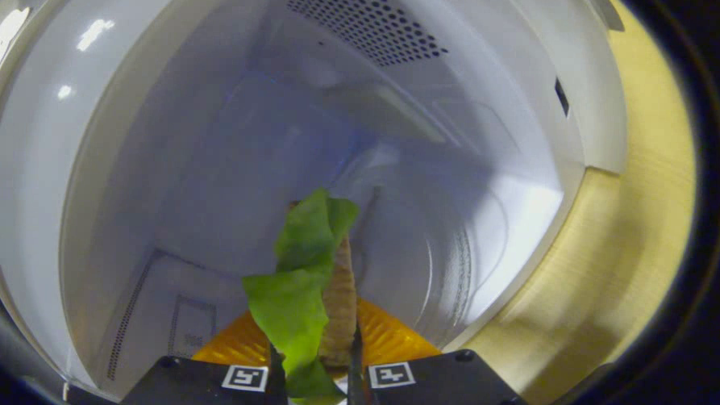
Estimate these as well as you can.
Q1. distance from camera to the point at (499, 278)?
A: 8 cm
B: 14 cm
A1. B

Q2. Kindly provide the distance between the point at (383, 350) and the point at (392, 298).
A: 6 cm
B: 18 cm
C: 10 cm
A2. C

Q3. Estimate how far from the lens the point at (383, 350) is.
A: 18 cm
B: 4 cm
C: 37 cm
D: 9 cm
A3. D

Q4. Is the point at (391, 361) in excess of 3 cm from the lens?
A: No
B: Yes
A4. B

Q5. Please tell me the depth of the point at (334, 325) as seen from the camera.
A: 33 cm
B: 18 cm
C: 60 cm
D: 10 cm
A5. D

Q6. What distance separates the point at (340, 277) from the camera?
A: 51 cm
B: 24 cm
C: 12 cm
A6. C

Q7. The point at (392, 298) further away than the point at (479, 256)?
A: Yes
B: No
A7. A

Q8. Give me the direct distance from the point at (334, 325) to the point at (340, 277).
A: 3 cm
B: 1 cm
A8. A

